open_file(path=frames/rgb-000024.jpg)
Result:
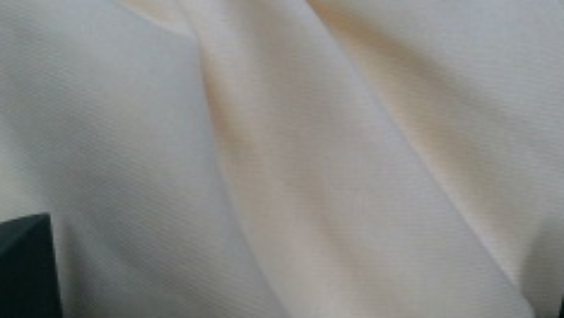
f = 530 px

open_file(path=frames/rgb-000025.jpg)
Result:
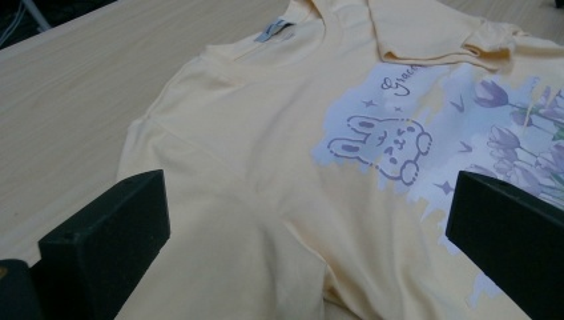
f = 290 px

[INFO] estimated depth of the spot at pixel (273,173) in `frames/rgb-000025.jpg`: 22 cm
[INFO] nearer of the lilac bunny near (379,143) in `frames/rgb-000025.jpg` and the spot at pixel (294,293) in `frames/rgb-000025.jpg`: The spot at pixel (294,293) in `frames/rgb-000025.jpg`
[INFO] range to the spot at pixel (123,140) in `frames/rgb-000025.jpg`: 24 cm
